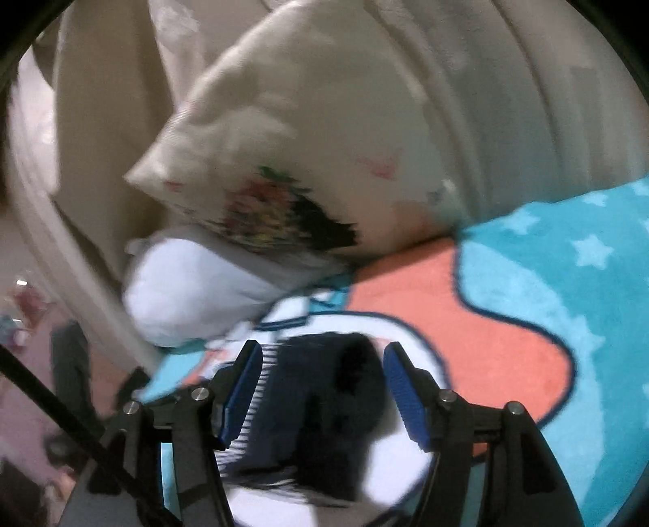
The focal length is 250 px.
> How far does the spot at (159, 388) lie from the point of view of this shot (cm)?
36.4 centimetres
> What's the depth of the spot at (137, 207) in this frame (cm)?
36.0 centimetres
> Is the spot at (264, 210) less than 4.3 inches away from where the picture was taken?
no
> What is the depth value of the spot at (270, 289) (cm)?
34.7 centimetres
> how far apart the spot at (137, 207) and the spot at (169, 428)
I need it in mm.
461 millimetres
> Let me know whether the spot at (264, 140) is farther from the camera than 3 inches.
yes
